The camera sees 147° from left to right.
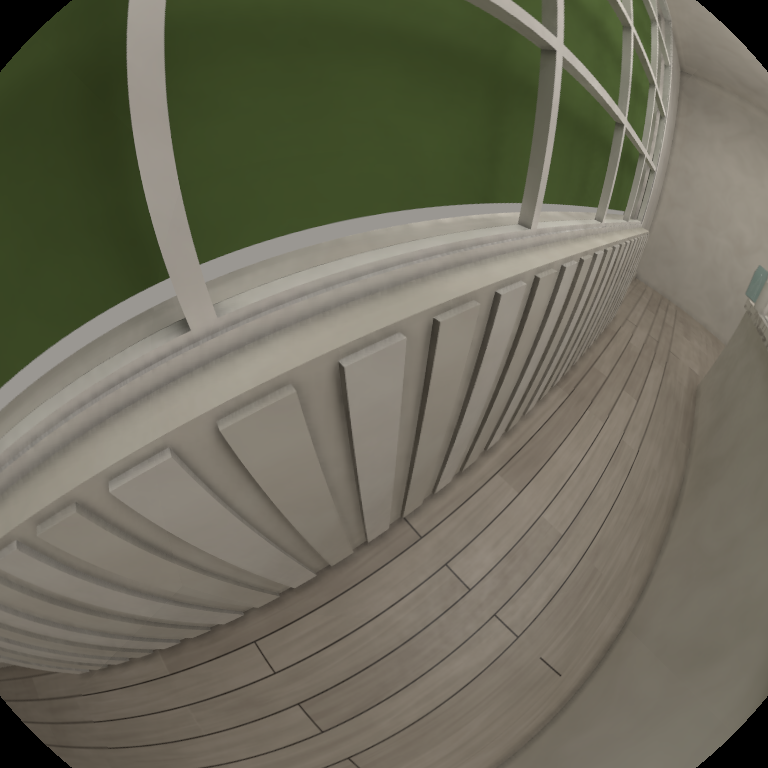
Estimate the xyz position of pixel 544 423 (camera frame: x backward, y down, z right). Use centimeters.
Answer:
(-139.6, 20.6, 83.9)

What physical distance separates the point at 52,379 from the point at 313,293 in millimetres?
470

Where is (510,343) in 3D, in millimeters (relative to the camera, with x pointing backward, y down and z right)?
(-703, -102, 320)

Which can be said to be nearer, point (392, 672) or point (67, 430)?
point (67, 430)

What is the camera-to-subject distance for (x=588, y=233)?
0.862m

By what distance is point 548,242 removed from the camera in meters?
0.694

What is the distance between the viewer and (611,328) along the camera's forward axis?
2.080m

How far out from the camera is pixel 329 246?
508mm

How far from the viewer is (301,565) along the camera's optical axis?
72.7cm

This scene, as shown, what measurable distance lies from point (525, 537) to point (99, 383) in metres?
1.338

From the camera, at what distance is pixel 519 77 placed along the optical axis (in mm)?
409

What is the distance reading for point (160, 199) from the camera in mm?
191

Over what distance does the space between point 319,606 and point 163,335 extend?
1.000 meters

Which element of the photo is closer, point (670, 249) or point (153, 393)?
point (153, 393)

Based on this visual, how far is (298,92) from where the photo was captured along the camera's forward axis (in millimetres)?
271

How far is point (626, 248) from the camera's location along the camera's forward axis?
108.6 centimetres

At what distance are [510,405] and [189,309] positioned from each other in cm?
103.9

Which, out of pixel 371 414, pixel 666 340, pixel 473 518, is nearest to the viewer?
pixel 371 414

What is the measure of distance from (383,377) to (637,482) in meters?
1.593

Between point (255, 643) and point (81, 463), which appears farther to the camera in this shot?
point (255, 643)

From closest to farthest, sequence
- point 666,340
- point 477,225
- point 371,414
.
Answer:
1. point 371,414
2. point 477,225
3. point 666,340

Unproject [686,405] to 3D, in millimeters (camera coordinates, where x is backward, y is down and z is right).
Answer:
(-1460, 167, 2353)

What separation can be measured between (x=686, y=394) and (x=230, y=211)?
2.970m
